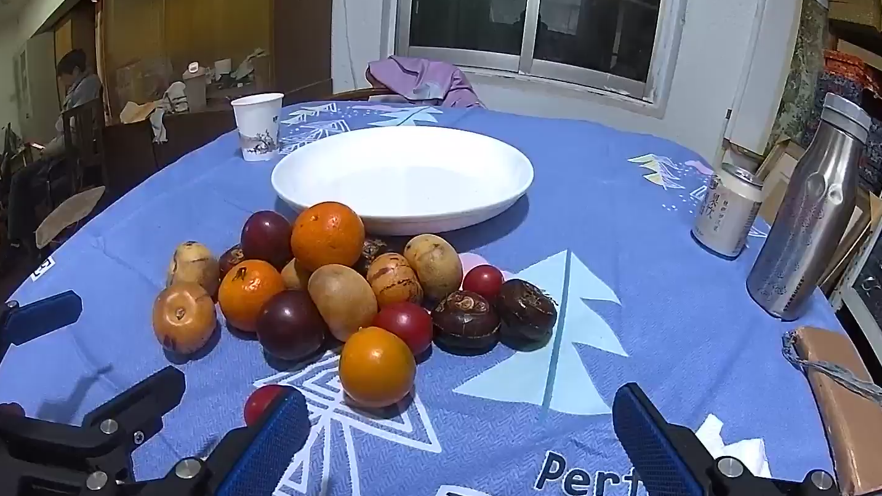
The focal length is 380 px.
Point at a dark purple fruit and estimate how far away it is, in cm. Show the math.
Position in the image: (465, 321)
Endpoints: (432, 320), (498, 320)
Apparent span = 498 - 432 = 66 px
Physical span: about 3.8 cm
Depth = focal length * physical span / apparent span = 380 * 3.8 / 66 = 21.9 cm
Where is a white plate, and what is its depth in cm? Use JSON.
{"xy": [410, 179], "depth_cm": 39.1}
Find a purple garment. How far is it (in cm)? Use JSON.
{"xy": [427, 82], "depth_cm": 111.7}
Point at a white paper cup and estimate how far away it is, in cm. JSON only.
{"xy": [256, 112], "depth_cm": 39.6}
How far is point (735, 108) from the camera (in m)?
1.125
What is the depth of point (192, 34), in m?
1.040
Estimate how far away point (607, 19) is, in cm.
119.0
